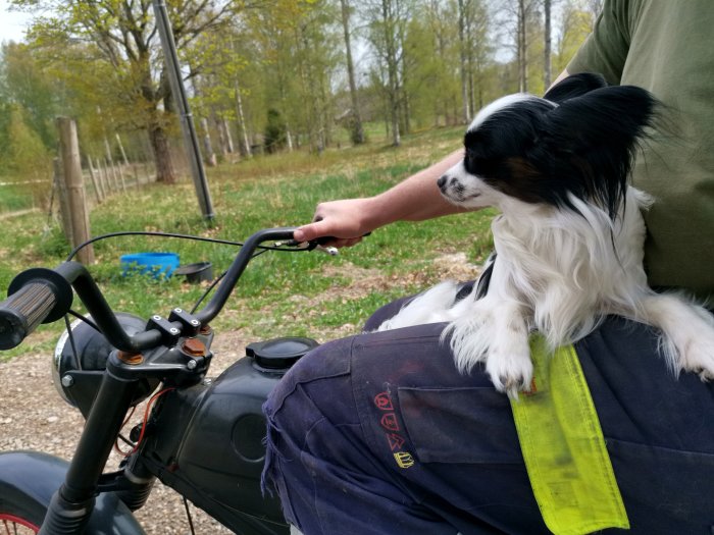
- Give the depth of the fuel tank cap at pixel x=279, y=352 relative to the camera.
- Roughly 102.3 cm from the viewpoint.
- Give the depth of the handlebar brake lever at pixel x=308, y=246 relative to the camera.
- Roughly 112.4 cm from the viewpoint.
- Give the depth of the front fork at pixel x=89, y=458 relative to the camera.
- Roughly 92.7 cm from the viewpoint.
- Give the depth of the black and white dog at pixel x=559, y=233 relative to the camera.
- Roughly 96.7 cm from the viewpoint.
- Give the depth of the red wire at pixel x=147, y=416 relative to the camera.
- Roughly 98.9 cm from the viewpoint.
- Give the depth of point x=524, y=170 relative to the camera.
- Roughly 94.9 cm from the viewpoint.
